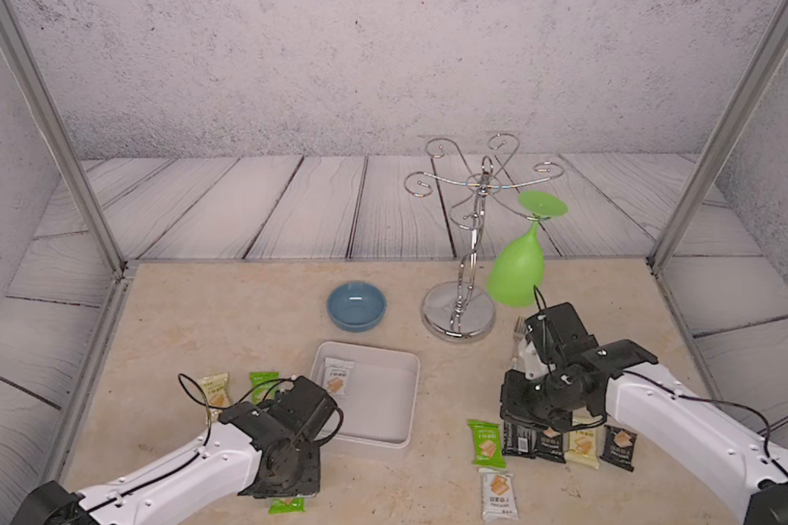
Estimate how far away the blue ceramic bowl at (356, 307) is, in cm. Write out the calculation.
Opposite edges: (325, 307), (386, 307)
True size ≈ 11.9 cm
Size in the image = 386 - 325 = 61 px
Focal length ≈ 570 px
Distance from the camera = focal length · true size / size in the image = 570 · 11.9 / 61 = 111.2 cm
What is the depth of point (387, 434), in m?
0.939
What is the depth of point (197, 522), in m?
0.881
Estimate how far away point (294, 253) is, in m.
1.266
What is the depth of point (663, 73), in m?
0.966
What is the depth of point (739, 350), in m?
1.026
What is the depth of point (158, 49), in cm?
93.1
